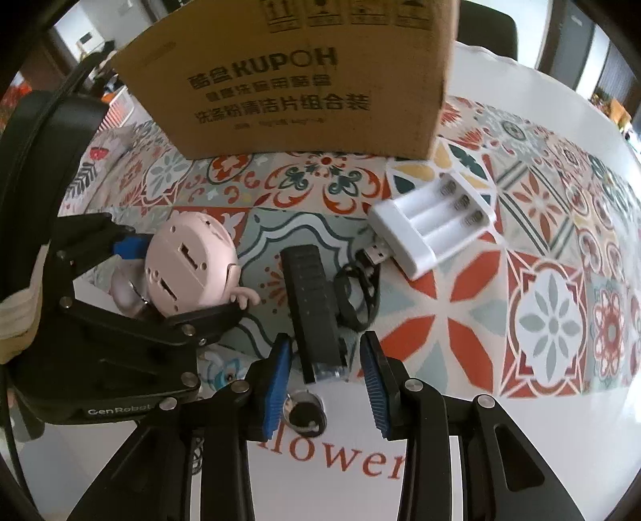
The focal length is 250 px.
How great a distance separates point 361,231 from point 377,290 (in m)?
0.04

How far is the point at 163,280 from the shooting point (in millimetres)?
129

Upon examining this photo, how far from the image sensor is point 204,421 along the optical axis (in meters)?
0.06

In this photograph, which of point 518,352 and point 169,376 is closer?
point 169,376

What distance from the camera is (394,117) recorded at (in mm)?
128

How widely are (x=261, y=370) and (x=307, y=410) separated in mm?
51

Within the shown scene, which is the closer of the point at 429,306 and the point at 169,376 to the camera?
the point at 169,376

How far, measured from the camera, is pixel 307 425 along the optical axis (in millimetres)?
116

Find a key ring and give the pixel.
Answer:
[304,412]

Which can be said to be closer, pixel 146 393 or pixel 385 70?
pixel 146 393

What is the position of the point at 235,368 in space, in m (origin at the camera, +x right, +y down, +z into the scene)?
(-0.054, 0.056, 0.137)

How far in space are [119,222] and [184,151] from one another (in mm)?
116

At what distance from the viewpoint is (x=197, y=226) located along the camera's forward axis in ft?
0.41

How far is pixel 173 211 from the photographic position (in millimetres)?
191

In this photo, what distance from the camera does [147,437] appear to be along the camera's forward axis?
4.6cm

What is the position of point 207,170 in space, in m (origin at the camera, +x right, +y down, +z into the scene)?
(-0.110, -0.099, 0.199)

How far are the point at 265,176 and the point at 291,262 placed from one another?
100 millimetres

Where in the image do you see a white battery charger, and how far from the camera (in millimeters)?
[435, 224], 138 millimeters

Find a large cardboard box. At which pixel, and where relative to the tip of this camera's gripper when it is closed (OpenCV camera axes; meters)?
[304,76], offset (-0.013, -0.153, -0.020)

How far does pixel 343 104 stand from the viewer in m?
0.13
